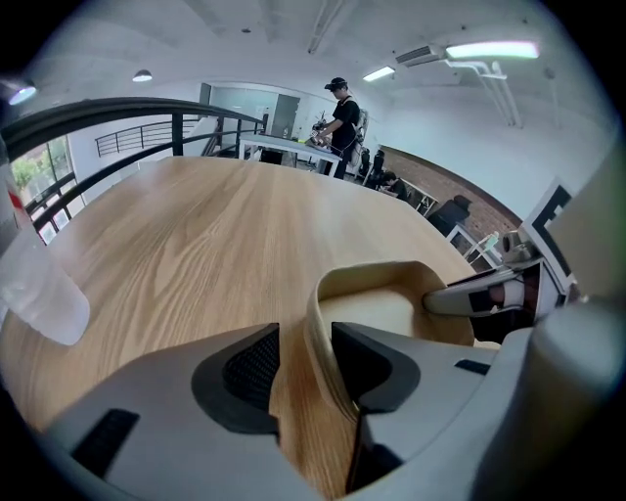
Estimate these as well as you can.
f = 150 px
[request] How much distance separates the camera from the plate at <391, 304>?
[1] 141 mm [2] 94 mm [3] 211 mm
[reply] 1
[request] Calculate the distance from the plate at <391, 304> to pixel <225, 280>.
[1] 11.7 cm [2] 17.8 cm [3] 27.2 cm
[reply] 2
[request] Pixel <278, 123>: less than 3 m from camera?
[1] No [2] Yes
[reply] 1
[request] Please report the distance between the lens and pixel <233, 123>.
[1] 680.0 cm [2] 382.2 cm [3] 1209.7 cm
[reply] 2
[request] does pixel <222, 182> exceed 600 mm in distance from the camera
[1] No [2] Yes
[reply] 1
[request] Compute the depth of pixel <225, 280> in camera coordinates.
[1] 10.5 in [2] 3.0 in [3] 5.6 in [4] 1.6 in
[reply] 3
